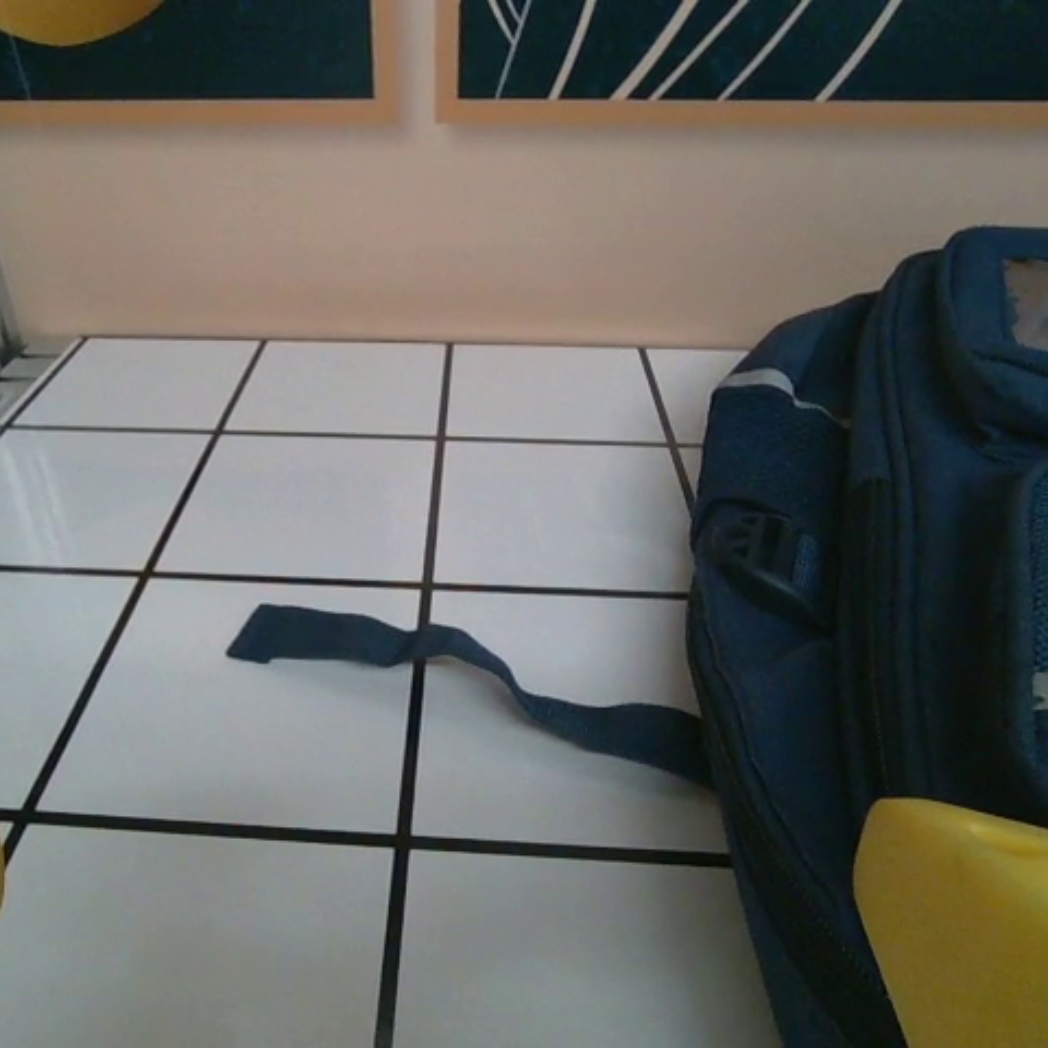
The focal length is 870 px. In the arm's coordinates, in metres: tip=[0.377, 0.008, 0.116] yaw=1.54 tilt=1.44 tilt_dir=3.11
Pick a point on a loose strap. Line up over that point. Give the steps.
Loose strap: pixel (337, 636)
Where the gripper would land: below the picture
Offset right in the picture ≈ -0.026 m
Offset up in the picture ≈ 0.151 m
Picture right, in the arm's axes = (cos(yaw), sin(yaw)) = (cos(1.54), sin(1.54)) = (0.031, 1.000)
Picture up, in the arm's axes = (-sin(yaw), cos(yaw)) = (-1.000, 0.031)
Move = offset right × picture right + offset up × picture up = -0.026 × (0.031, 1.000) + 0.151 × (-1.000, 0.031) = (-0.152, -0.021) m
New position = tip + move = (0.377, 0.008) + (-0.152, -0.021) = (0.225, -0.013) m
Distance to move = √((-0.152)² + (-0.021)²) = 0.153 m
Lined up before moving (within 0.02 m)? 0.153 ≥ 0.02, so no
